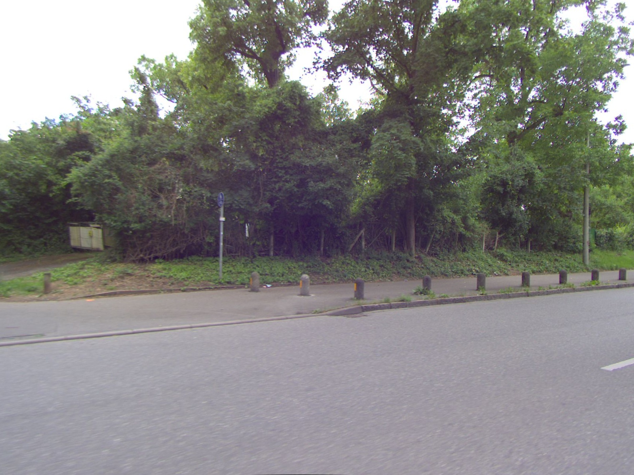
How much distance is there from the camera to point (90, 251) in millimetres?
15290

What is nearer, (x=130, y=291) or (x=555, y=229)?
(x=130, y=291)

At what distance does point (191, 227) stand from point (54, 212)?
828 centimetres

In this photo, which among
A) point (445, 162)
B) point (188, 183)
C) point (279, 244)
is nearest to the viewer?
point (188, 183)

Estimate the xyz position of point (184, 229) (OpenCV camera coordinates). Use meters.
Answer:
(-4.36, -0.26, 12.70)

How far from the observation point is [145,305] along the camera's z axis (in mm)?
8385

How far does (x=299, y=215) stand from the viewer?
48.1 feet

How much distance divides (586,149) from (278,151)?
743 inches

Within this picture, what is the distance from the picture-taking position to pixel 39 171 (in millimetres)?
14963

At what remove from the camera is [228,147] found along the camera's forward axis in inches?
562

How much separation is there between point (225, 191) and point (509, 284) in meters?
9.62

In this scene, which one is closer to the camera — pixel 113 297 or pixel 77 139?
pixel 113 297

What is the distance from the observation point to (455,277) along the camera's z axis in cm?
1542

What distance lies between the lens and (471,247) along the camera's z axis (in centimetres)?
2067

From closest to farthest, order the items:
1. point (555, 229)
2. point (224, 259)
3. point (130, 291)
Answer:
point (130, 291)
point (224, 259)
point (555, 229)

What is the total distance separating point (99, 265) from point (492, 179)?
773 inches

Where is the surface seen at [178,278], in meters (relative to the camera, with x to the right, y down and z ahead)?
(-4.07, 1.17, 11.32)

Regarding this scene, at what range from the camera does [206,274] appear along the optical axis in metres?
11.9

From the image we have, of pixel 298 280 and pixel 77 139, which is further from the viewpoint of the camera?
pixel 77 139

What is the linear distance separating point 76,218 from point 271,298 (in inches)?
436

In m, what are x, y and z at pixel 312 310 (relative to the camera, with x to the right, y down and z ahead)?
(-0.09, 1.57, 8.68)

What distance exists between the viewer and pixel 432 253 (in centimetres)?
1904

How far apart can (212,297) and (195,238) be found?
163 inches
